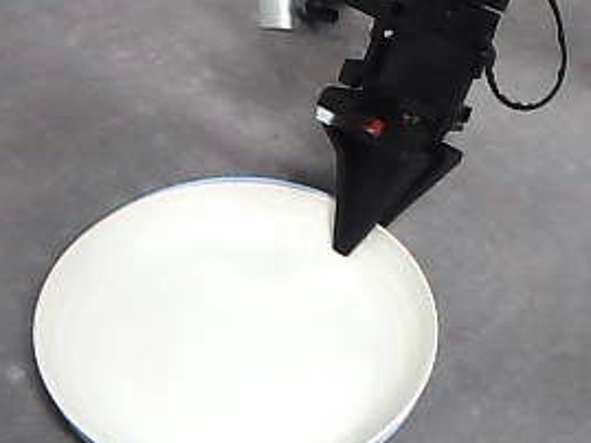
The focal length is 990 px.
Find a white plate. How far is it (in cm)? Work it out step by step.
Position in the image: (231, 358)
Edge pixels: (34, 336), (436, 336)
Apparent span = 436 - 34 = 402 px
Actual span ≈ 20.7 cm
Depth = focal length · actual span / apparent span = 990 · 20.7 / 402 = 51.0 cm
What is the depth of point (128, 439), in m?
0.48
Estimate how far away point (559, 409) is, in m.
0.54
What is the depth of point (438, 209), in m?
0.62
